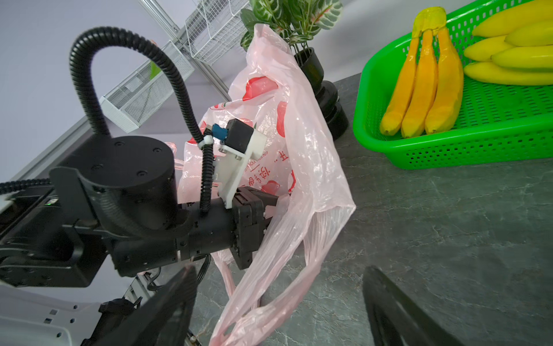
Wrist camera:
forward distance from the fingertips along the gripper's axis to the bag located at (308, 143): 9.3 cm.
sideways alignment to the bag located at (308, 143): Right by 2.4 cm.
Cam view up-or-down from the gripper's centerline for the bag located at (308, 143): Up.
